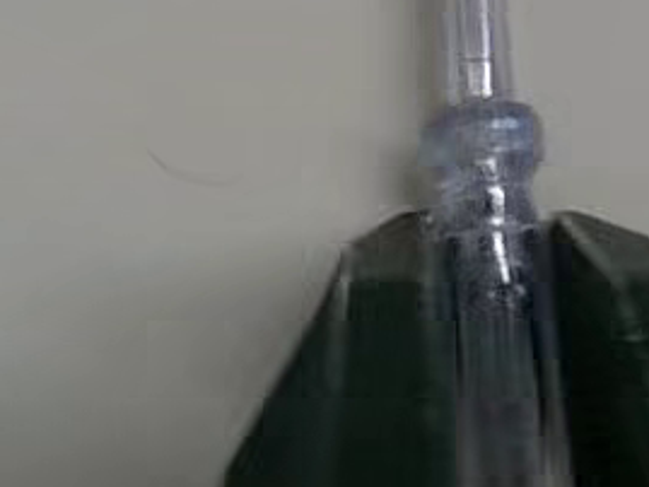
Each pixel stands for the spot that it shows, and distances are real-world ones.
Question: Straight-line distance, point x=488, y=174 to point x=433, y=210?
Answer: That's roughly 7 mm.

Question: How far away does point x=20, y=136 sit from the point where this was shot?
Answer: 103 mm.

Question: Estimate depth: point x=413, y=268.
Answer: 84 mm from the camera.

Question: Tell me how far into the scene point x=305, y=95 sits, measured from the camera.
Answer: Close to 100 mm.

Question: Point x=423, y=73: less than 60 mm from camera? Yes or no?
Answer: no

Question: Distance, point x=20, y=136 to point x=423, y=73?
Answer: Best guess: 43 mm.

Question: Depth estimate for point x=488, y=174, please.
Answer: Close to 93 mm.

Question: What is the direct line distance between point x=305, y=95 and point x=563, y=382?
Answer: Approximately 40 mm.

